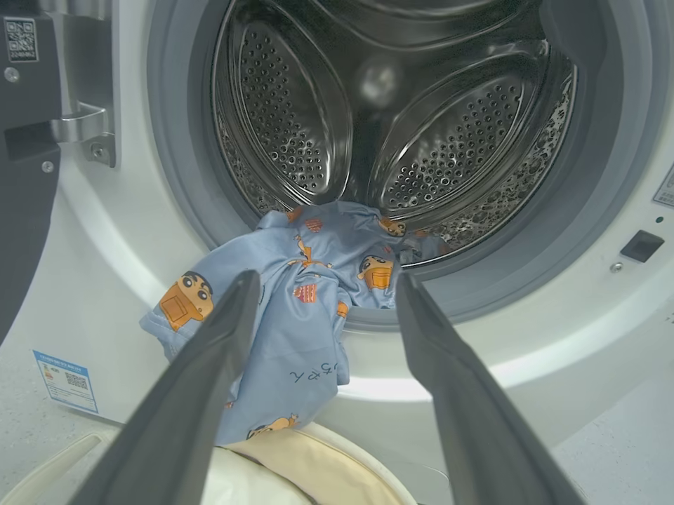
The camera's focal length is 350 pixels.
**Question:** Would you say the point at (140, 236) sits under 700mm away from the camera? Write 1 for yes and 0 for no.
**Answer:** 1

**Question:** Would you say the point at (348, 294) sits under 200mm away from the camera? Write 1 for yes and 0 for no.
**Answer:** 0

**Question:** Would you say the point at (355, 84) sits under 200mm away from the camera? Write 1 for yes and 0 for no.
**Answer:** 0

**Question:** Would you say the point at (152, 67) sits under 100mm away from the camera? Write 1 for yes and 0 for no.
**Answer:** 0

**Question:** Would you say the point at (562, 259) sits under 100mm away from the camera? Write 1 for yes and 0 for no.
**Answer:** 0

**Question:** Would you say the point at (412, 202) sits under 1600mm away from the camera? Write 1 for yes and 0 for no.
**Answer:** 1

